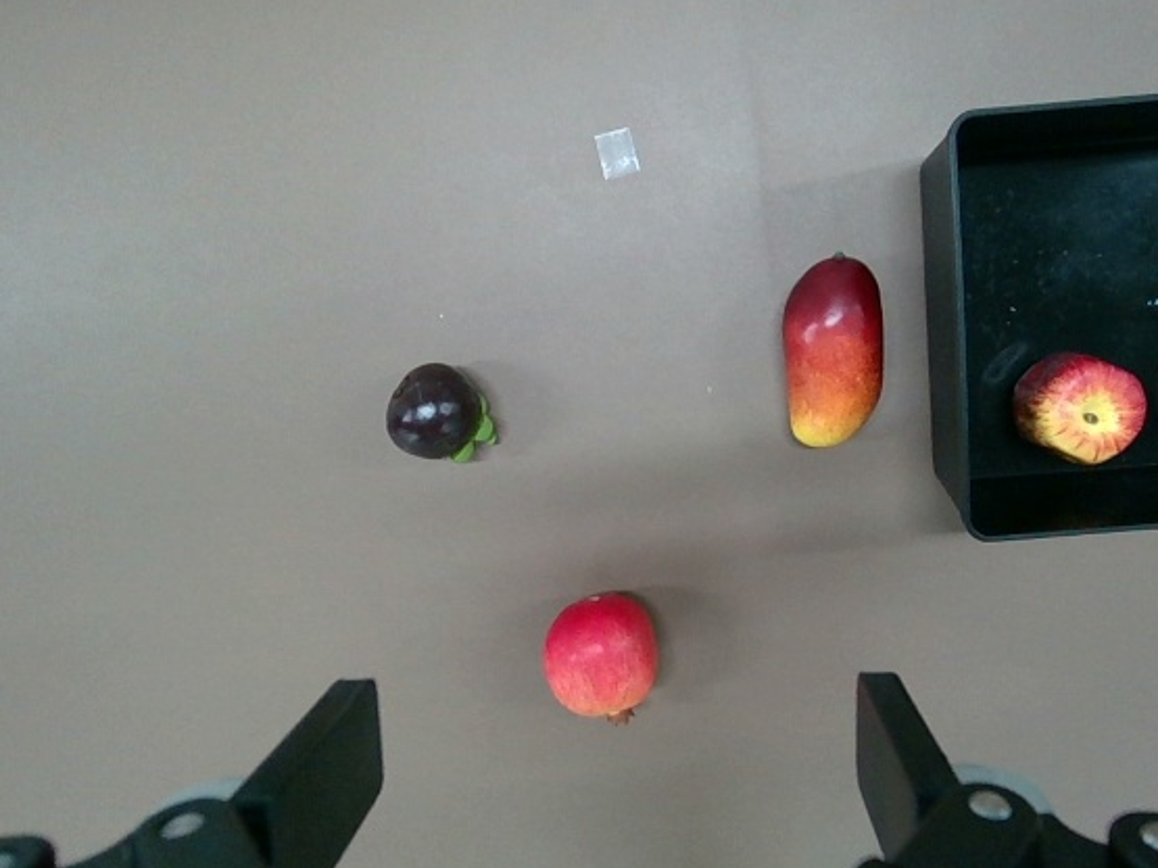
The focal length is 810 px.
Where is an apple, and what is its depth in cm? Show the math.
Position in the image: (1077, 401)
Opposite edges: (1055, 453), (1102, 360)
Span in pixels = sqrt((1102 - 1055)**2 + (453 - 360)**2) = 104 px
Physical span ~ 6.3 cm
Depth = focal length * physical span / span in pixels = 810 * 6.3 / 104 = 49.1 cm
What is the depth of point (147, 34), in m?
0.53
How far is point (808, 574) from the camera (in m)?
0.57
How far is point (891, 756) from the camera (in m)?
0.12
